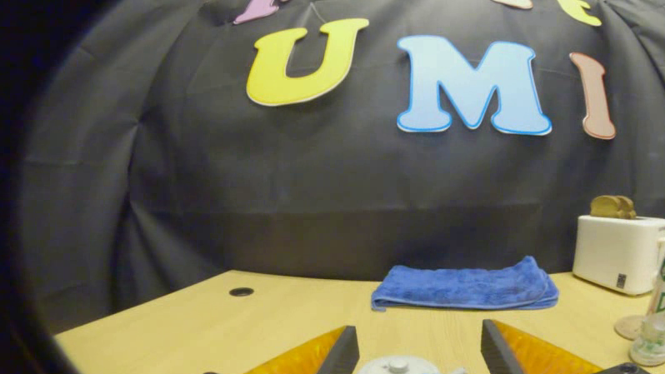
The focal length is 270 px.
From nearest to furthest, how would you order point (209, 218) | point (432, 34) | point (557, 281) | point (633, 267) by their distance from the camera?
point (633, 267), point (557, 281), point (432, 34), point (209, 218)

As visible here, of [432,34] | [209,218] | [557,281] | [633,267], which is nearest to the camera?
[633,267]

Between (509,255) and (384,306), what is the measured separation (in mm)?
324

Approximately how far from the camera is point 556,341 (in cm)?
19.8

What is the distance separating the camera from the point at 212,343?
31.1cm

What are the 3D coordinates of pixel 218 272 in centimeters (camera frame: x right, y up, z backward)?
(-37.3, -28.1, -74.2)

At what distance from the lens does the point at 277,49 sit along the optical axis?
0.689 m

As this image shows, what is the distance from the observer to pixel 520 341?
0.080 m

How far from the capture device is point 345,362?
0.105 metres

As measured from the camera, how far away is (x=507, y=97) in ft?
1.640

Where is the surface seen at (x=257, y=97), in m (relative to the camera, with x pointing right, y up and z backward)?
(-0.221, 0.278, -0.680)

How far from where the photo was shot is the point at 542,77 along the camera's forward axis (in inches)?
18.77

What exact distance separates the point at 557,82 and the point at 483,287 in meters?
0.627

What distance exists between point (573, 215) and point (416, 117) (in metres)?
0.472

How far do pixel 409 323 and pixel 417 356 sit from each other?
0.338ft

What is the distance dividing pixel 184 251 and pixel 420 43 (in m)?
0.959

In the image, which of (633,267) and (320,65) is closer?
(633,267)

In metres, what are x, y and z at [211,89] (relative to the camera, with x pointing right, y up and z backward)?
(-0.409, 0.350, -0.738)

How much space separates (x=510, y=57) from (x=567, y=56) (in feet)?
0.695

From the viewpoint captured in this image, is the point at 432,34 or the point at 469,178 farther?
the point at 432,34

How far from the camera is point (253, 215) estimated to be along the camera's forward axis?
0.670 metres

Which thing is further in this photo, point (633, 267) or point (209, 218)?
point (209, 218)

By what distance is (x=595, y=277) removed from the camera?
31.6cm
